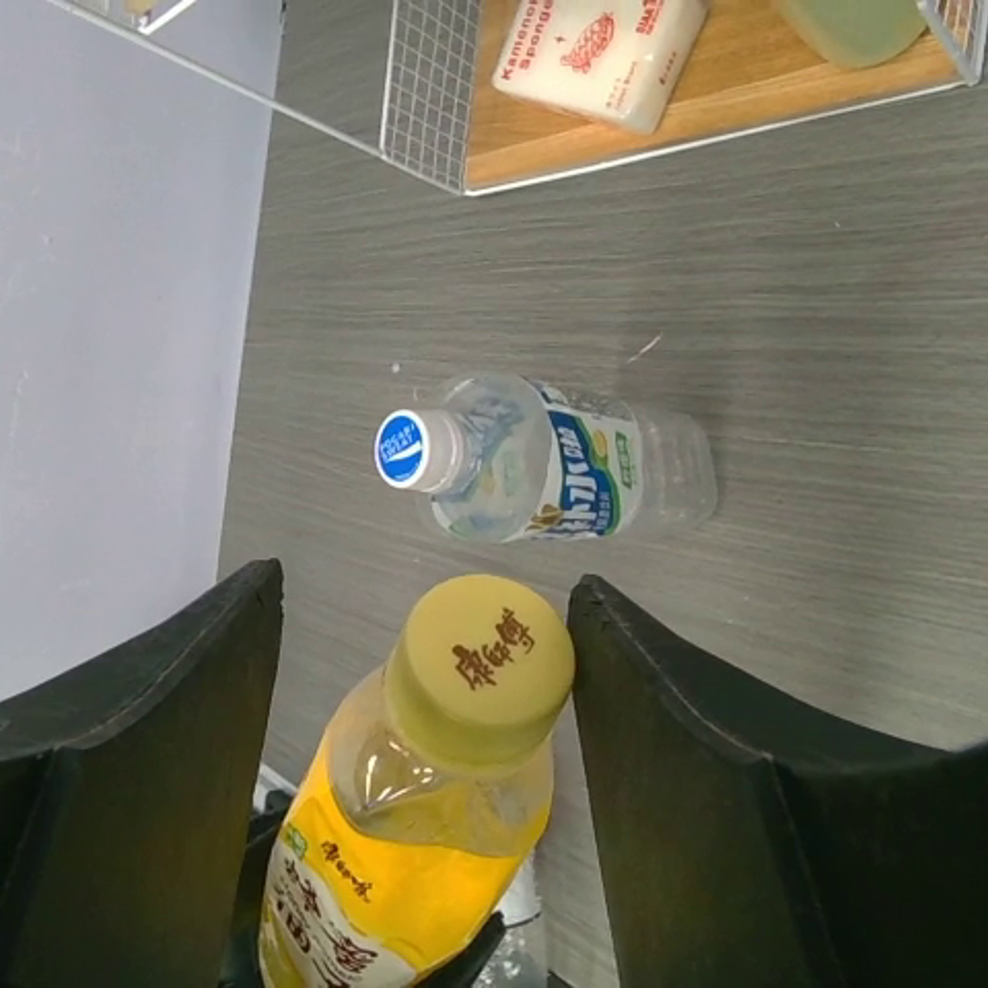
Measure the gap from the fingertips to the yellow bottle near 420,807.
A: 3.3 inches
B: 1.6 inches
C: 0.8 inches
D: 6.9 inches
B: 1.6 inches
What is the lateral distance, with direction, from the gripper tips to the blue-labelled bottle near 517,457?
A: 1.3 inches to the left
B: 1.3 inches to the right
B: 1.3 inches to the right
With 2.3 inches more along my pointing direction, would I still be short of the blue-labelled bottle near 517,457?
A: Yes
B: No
A: Yes
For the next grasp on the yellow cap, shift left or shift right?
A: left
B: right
B: right
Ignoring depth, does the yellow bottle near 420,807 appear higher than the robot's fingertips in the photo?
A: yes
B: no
B: no
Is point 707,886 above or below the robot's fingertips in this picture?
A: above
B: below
B: below
